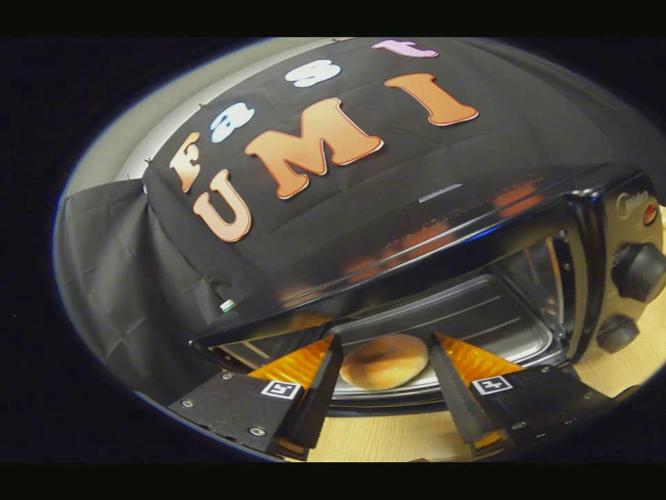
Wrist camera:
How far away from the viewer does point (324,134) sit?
587 mm.

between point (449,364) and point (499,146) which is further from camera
Point (499,146).

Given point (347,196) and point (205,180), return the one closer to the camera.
Point (347,196).

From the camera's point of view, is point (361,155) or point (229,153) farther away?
Point (229,153).

